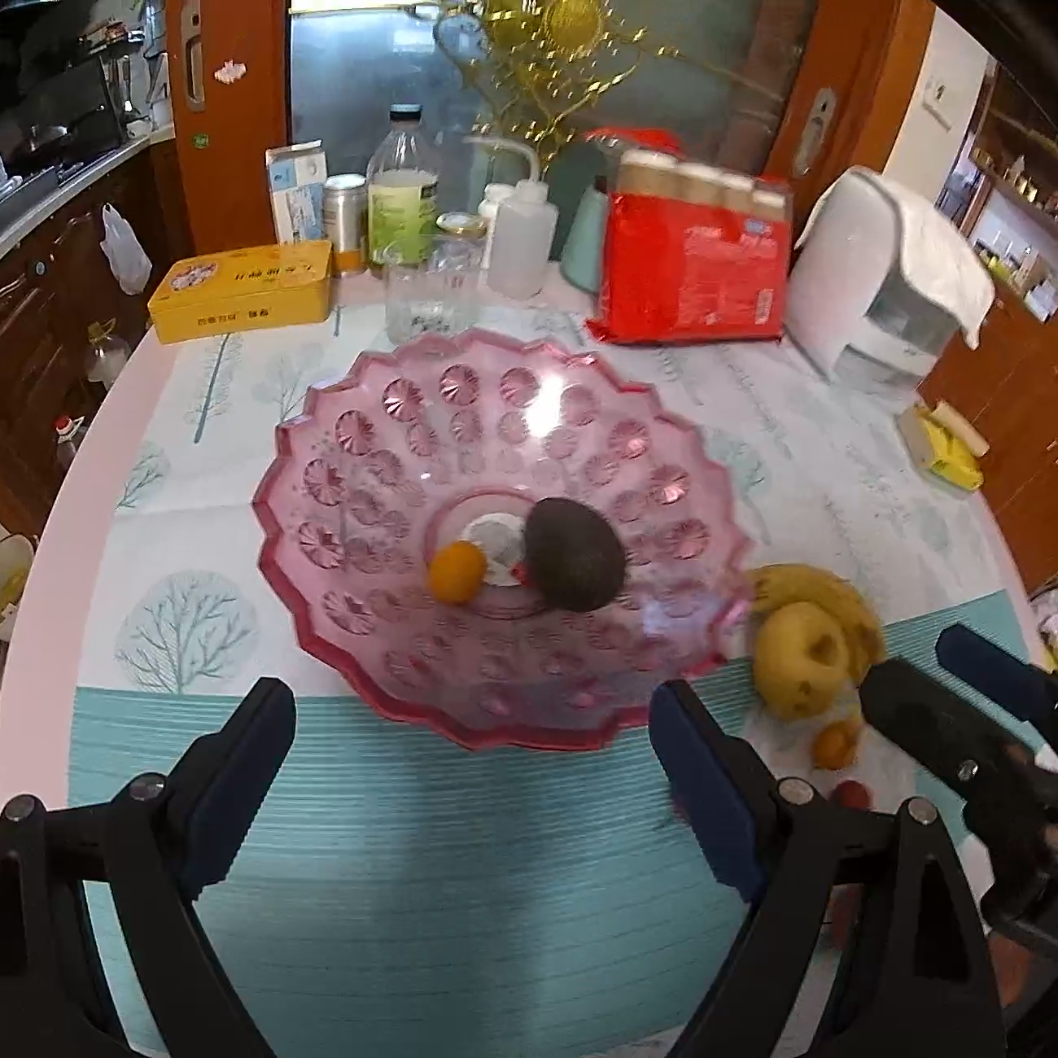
If a tool sweeps the yellow apple rightward in the camera image, does the yellow apple get closer to the small orange fruit @ (457, 572)? Answer: no
If this photo were flipped horizontally, left to right, would the small orange fruit @ (457, 572) be on the right or left side of the red package? Answer: right
Seen from the camera, in which direction would pushing the yellow apple sideways never bring it nearer to the dark avocado: right or left? Answer: right
After setting the jaws for the small orange fruit @ (457, 572) and then reaching for the red package, is the jaw gap too narrow or too wide? Answer: too narrow
In a depth map from this camera where larger values mean farther, would the yellow apple have a smaller value than the red package? Answer: yes
